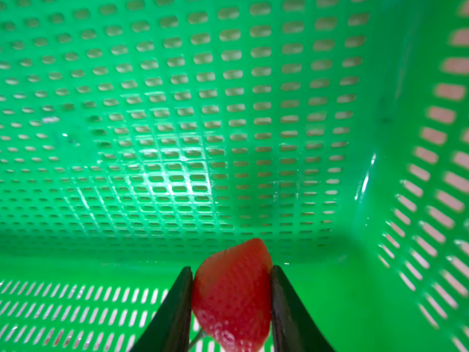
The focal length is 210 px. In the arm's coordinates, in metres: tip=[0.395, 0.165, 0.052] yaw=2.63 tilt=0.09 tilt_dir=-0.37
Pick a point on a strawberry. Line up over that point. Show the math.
Strawberry: at (231, 302)
Going straight down, the gripper lands at: (228, 281)
Offset right in the image: about 0.003 m
Offset up in the image: about 0.004 m
Image right, in the arm's axes = (cos(yaw), sin(yaw)) = (cos(2.63), sin(2.63)) = (-0.872, 0.490)
Image up, in the arm's axes = (-sin(yaw), cos(yaw)) = (-0.490, -0.872)
Move = offset right * image right + offset up * image up = 0.003 * (-0.872, 0.490) + 0.004 * (-0.490, -0.872) = (-0.005, -0.002) m
Goal = tip + move = (0.395, 0.165) + (-0.005, -0.002) = (0.390, 0.163) m
Length of the move = sqrt((-0.005)^2 + (-0.002)^2) = 0.005 m
Lined up before the move (within 0.02 m)? 0.005 < 0.02, so yes
